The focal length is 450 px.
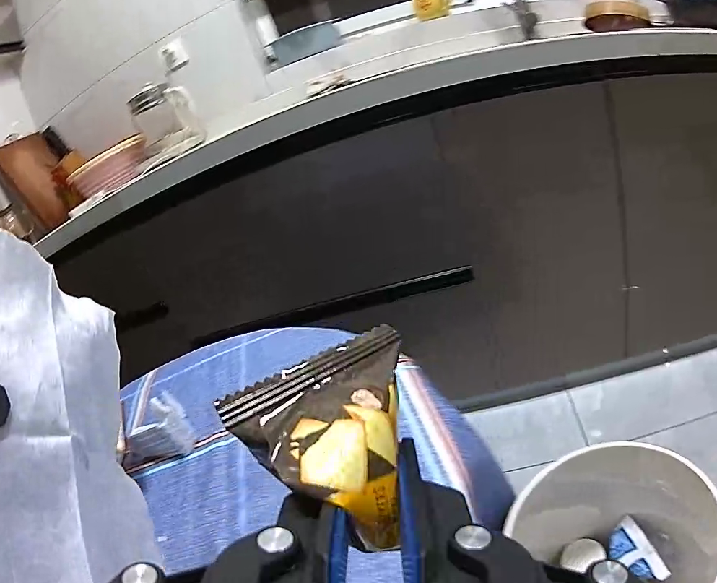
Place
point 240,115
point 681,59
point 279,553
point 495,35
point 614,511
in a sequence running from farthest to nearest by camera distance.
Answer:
point 240,115 > point 495,35 > point 681,59 > point 614,511 > point 279,553

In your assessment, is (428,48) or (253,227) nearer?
(253,227)

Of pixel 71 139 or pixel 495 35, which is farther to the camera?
pixel 71 139

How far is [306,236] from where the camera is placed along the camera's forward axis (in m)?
0.86

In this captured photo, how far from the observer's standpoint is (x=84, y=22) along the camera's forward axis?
1.12 meters

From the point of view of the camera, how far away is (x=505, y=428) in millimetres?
986

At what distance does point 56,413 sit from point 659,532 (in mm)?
512

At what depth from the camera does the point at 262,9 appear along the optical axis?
1.23m

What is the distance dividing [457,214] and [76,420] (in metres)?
0.75

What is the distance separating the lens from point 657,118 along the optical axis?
0.66 metres

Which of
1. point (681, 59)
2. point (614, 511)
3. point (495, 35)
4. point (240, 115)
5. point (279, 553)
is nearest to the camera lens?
point (279, 553)

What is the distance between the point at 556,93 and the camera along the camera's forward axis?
2.214 ft

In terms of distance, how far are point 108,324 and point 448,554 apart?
185 millimetres

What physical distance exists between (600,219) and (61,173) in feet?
5.14

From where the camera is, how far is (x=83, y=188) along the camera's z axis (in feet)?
3.88

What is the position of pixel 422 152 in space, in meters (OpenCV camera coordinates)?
(0.111, -0.250, 0.760)

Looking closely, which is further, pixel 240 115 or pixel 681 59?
pixel 240 115

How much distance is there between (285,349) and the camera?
0.49 m

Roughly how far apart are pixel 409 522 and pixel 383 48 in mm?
1346

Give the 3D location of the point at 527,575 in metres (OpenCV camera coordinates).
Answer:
(0.029, 0.048, 0.060)

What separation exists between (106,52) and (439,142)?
123.9 centimetres

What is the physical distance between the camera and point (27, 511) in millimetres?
123

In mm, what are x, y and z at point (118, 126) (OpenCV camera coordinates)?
(-837, -599, 1316)
